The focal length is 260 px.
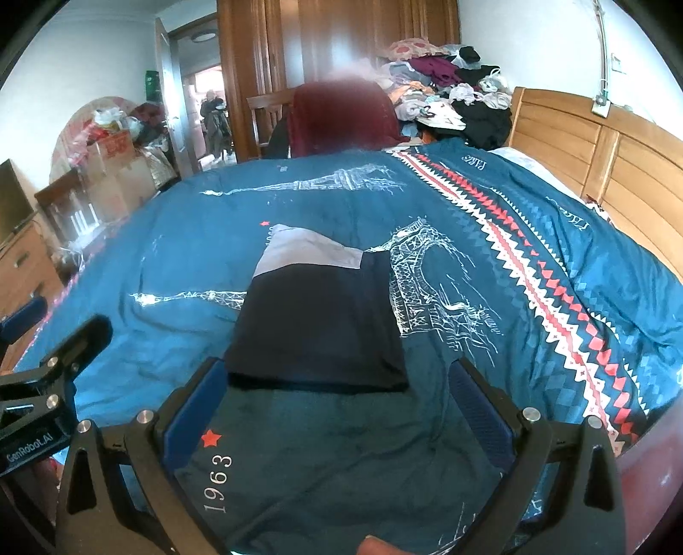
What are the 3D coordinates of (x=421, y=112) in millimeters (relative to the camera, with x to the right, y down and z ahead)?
(475, -1014, 1238)

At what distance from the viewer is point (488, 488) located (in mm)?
203

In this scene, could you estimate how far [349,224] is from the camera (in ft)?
2.121

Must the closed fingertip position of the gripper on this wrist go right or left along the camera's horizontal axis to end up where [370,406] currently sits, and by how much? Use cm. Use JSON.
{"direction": "right", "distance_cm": 3.8}

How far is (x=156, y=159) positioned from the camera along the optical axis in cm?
154.6

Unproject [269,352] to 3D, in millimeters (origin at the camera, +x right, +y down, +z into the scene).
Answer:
(-98, 91, 349)

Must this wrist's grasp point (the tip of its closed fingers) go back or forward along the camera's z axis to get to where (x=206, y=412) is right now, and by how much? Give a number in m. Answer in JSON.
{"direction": "back", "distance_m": 0.048}

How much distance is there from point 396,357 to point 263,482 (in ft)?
0.780

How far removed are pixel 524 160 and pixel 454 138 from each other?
43.1 cm

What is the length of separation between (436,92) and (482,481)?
186.5cm

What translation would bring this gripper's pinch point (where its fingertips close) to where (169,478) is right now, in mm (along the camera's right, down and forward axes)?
(-44, 12, -87)

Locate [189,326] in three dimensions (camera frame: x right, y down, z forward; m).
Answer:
(-0.273, 0.071, 0.419)

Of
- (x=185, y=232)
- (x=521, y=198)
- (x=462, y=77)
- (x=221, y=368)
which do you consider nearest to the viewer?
(x=221, y=368)

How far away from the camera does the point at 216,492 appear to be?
21.5 cm

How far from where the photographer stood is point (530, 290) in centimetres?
41.9

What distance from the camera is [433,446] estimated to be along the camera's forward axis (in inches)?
10.32

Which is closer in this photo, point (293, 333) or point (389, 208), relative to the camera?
point (293, 333)

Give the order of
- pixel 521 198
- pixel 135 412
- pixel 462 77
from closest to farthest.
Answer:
pixel 135 412 → pixel 521 198 → pixel 462 77

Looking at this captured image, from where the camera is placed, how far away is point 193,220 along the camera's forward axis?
73.3cm

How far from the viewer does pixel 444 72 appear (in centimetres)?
112.5

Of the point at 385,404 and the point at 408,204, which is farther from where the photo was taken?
the point at 408,204

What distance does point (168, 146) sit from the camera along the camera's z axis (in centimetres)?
171.7

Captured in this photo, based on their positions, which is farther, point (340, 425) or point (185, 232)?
point (185, 232)

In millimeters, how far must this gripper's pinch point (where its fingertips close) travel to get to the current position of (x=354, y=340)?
241

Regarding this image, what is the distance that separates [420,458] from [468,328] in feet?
0.704

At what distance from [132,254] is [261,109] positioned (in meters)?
1.620

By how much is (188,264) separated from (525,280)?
0.763 m
